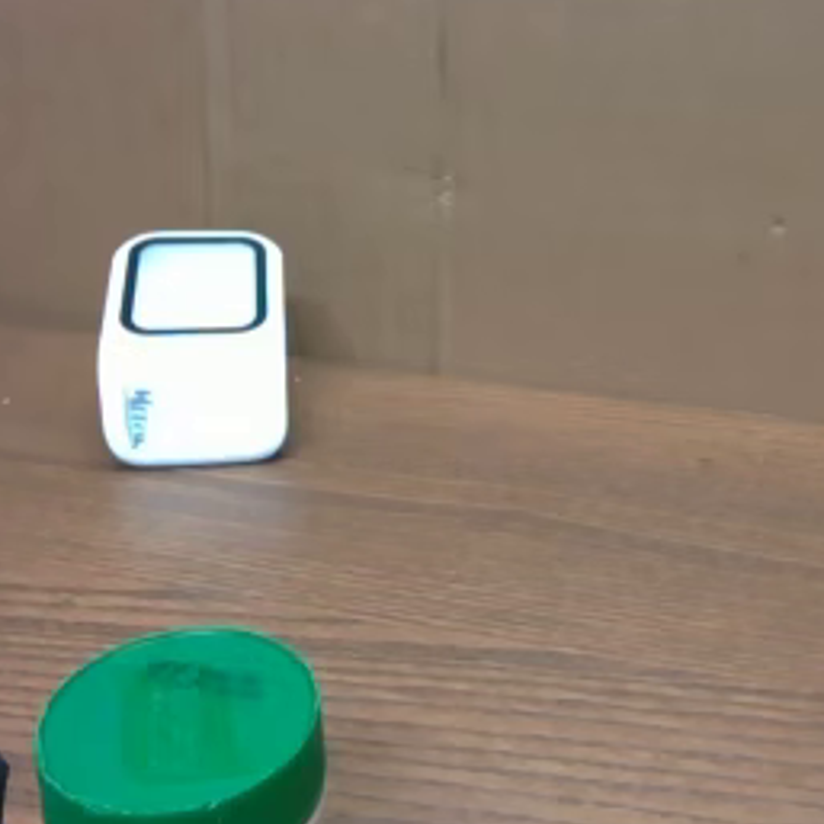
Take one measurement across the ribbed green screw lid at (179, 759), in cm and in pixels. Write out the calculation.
True span ≈ 6.2 cm
Edge pixels: (38, 774), (322, 744)
Span in the image = √((322 − 38)² + (774 − 744)²) = 286 px
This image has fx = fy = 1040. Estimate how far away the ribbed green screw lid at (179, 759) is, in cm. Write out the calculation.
Distance = focal length × true span / span in the image = 1040 × 6.2 / 286 = 22.5 cm
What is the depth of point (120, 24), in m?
0.611
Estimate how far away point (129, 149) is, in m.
0.642
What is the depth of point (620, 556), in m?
0.482
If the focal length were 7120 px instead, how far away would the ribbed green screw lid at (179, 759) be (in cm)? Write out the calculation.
Distance = focal length × true span / span in the image = 7120 × 6.2 / 286 = 154.3 cm
